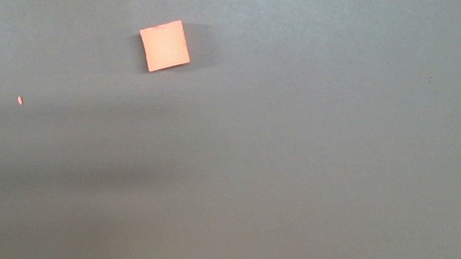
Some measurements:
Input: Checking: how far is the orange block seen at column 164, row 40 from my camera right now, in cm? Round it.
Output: The depth is 59 centimetres.
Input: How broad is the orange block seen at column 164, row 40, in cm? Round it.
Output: Approximately 6 centimetres.
